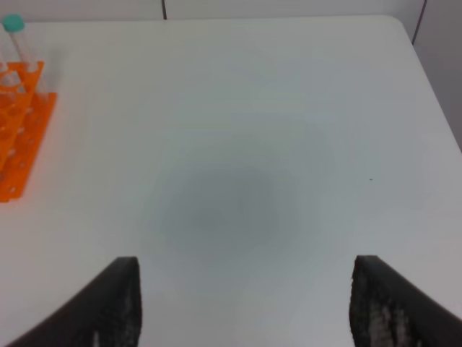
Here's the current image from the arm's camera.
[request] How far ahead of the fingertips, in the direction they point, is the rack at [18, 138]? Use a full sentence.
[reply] The remaining forward travel before the fingers are even with the rack at [18, 138] is 0.366m.
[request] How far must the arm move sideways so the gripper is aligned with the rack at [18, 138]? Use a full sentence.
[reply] Measured left/right from the fingertips, the rack at [18, 138] sits 0.223m left.
